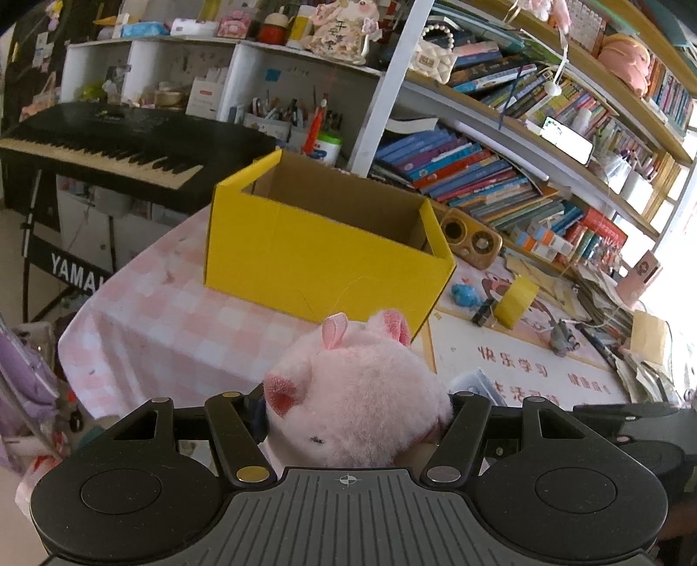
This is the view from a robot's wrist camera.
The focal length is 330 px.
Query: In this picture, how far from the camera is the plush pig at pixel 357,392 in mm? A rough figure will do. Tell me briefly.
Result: 93mm, roughly.
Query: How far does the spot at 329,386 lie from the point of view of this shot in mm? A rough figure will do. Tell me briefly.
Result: Depth: 95mm.
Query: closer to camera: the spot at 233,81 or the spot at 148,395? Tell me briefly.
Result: The closer one is the spot at 148,395.
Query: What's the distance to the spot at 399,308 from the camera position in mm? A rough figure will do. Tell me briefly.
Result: 325mm from the camera.
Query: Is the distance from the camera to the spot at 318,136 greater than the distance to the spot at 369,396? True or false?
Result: true
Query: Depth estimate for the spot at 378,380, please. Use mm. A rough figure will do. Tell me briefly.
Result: That's 94mm.
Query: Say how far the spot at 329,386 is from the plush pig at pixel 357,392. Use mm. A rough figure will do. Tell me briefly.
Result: About 9mm, straight-line.
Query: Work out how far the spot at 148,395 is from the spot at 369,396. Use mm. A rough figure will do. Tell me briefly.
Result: That's roughly 339mm.
